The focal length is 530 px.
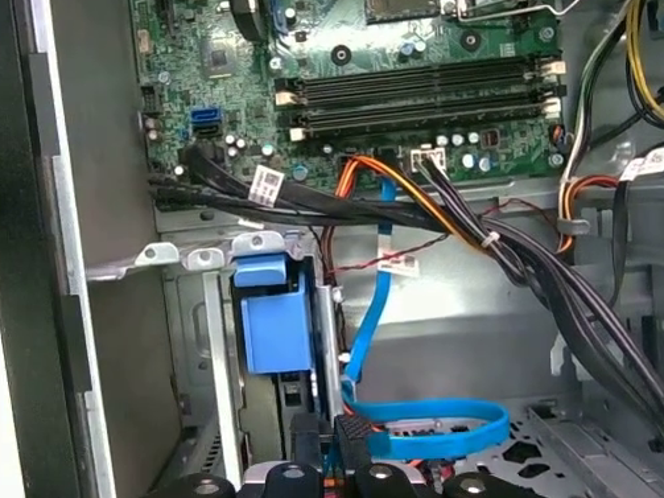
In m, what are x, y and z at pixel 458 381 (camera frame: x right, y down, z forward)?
(0.081, 0.085, 0.345)

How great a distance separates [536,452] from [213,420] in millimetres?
191

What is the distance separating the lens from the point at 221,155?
0.291 meters

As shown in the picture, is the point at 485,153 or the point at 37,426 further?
the point at 485,153

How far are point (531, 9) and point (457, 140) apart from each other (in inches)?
3.14

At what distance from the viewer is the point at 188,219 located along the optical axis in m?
0.320

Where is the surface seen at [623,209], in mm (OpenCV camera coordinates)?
(133, -18, 249)

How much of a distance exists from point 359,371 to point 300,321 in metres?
0.101

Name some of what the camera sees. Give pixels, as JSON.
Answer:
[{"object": "flat blue data cable", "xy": [432, 445]}]

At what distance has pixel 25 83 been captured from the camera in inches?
5.92

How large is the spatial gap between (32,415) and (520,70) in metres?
0.290

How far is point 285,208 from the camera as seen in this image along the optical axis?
0.250 m

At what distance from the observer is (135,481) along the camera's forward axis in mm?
229

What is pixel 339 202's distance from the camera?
246 mm

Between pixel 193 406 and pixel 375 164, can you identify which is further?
pixel 193 406

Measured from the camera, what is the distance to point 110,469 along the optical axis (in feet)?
0.552

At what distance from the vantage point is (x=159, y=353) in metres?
0.302

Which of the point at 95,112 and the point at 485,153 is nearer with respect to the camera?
the point at 95,112
